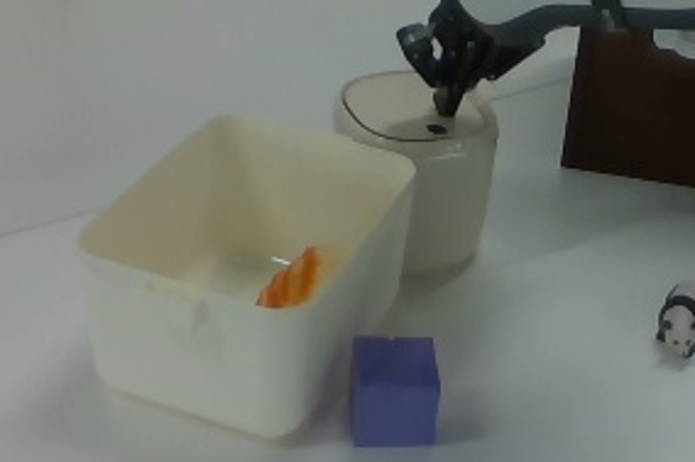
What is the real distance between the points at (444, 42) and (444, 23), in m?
0.022
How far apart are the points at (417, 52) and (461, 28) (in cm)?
3.9
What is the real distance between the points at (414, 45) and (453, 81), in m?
0.065
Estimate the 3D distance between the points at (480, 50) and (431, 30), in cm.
5.1
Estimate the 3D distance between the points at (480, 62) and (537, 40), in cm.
5.0
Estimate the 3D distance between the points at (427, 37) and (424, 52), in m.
0.012
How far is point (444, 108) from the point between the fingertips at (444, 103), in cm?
1.6
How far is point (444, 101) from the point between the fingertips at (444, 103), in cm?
1.8
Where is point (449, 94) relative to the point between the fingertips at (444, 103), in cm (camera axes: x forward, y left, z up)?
-2.9, -0.4, 0.5
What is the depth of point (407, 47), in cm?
116.0
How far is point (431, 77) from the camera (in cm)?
119.8
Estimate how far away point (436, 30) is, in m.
1.155
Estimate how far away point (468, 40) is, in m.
1.162
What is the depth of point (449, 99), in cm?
123.4
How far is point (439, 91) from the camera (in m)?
1.230
